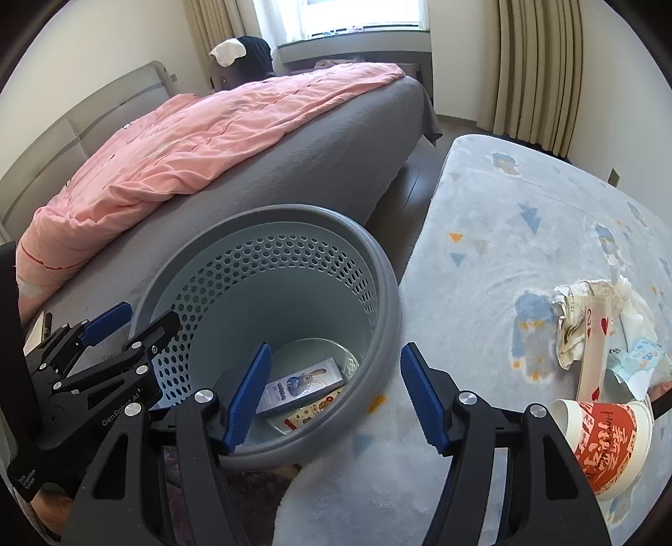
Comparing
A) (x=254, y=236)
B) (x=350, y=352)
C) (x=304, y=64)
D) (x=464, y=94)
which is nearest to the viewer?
(x=254, y=236)

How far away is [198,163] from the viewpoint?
0.32m

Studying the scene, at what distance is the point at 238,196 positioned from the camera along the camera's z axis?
330 millimetres

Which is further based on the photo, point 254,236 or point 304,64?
point 304,64

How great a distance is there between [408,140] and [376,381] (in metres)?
0.87

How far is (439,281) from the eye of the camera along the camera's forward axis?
0.681 ft

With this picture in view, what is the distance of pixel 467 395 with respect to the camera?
0.243ft

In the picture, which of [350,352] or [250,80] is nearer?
[350,352]

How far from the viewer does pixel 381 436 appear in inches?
5.56

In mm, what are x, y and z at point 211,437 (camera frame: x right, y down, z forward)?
(-37, 47, 60)

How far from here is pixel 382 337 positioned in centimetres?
16.3

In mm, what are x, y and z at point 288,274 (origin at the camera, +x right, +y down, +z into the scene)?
(-65, -9, 344)

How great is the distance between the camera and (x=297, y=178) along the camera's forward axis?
1.285 feet

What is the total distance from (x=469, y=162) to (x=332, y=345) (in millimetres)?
369

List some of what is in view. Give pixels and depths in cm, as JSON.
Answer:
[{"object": "pale blue patterned blanket", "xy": [504, 235], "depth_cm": 22.9}]

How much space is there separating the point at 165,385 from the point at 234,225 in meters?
0.20

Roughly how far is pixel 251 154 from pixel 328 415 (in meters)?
0.38

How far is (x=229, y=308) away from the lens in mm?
341
